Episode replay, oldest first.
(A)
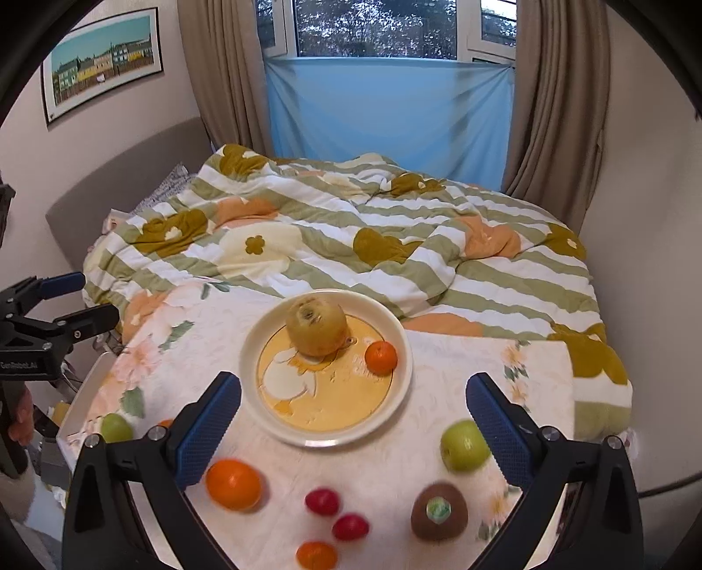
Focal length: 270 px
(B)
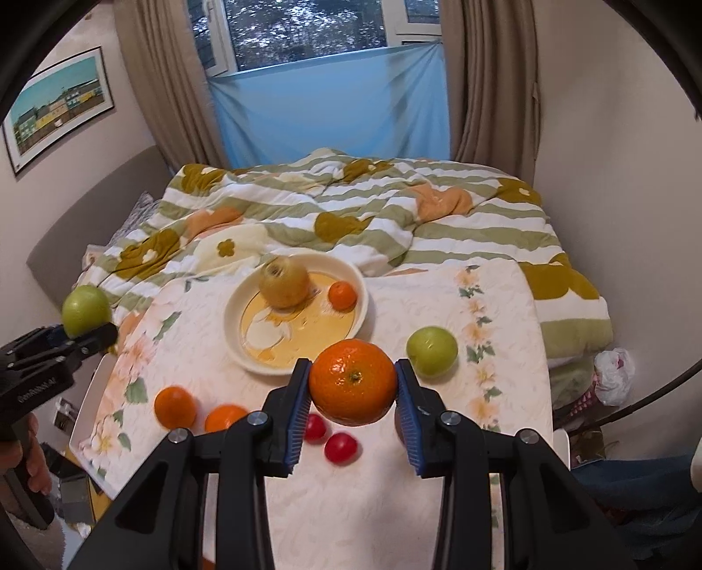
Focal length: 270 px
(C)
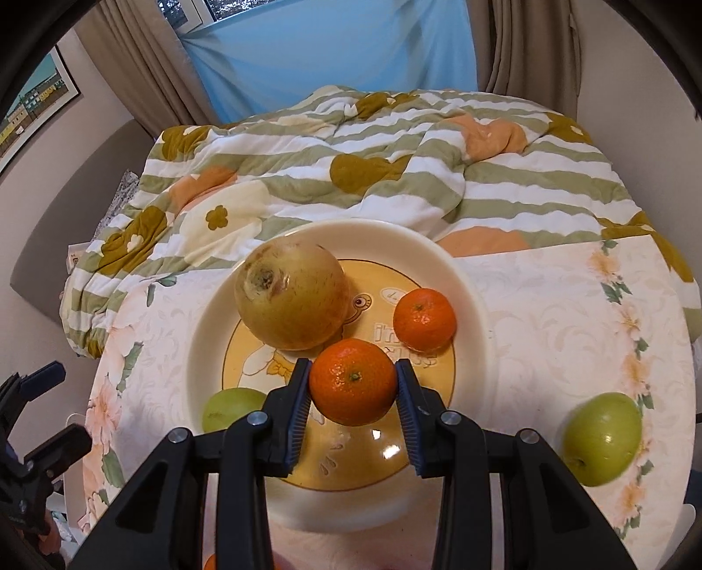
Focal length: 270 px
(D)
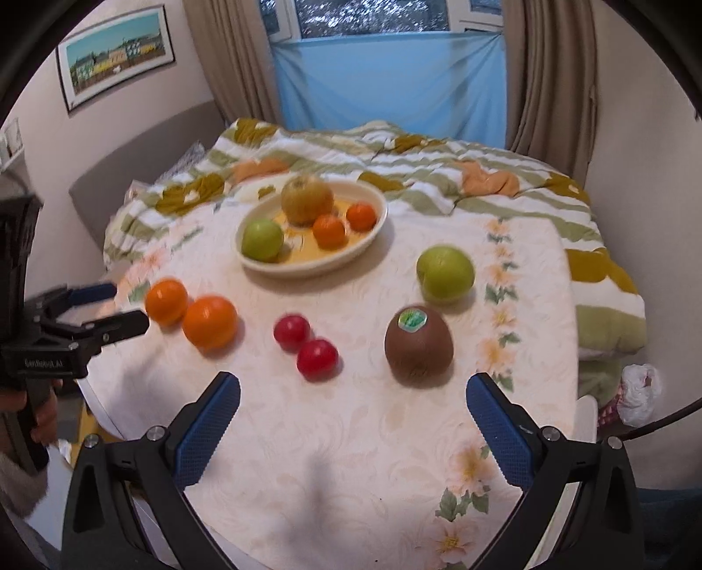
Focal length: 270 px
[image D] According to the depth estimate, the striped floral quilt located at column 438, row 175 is 69.3 centimeters from the camera.
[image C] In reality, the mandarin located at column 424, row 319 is 3.8 centimeters wide.
